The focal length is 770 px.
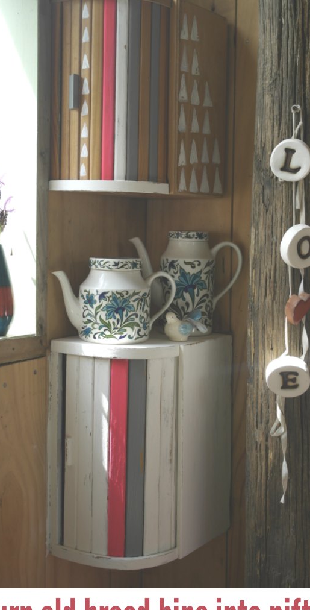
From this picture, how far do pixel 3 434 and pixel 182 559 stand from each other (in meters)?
0.81

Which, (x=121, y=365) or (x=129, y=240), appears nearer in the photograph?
(x=121, y=365)

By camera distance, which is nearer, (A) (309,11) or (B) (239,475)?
(A) (309,11)

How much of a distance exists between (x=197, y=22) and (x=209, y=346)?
0.87 metres

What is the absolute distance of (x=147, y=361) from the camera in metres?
1.95

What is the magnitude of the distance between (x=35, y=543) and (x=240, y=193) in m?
1.12

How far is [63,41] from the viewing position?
1970mm

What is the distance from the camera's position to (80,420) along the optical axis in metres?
2.00

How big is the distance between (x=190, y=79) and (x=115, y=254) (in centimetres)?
54

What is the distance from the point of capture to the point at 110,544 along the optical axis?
1.98 metres

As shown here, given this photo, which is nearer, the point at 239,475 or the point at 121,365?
the point at 121,365

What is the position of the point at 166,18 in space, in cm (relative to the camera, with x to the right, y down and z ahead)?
(3, -73, 200)

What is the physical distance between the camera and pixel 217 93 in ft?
7.09

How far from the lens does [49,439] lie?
2053 millimetres

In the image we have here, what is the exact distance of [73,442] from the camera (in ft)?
6.61

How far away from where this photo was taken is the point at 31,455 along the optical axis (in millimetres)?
1997

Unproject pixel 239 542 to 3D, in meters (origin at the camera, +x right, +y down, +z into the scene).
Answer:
(0.25, 0.71, 2.28)

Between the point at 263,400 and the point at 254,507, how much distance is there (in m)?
0.28

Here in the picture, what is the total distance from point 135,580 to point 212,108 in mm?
1474

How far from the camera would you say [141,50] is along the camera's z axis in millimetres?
1956

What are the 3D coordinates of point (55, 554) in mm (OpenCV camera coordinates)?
(-267, 672, 2051)
